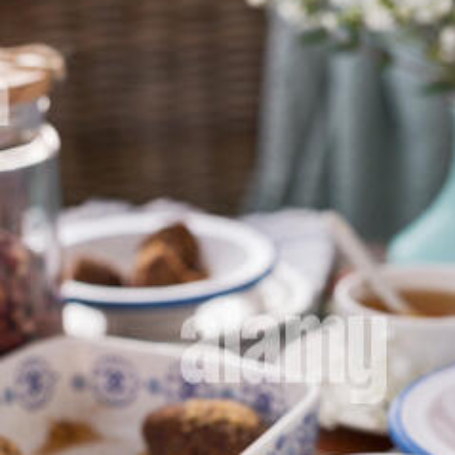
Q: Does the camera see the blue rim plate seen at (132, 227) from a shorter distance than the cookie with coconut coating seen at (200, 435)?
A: no
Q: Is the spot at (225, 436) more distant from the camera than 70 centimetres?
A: yes
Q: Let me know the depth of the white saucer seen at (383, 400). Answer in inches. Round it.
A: 38
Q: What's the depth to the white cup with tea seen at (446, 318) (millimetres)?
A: 945
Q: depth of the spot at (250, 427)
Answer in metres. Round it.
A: 0.90
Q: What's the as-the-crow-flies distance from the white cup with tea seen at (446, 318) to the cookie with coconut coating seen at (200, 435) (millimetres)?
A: 147
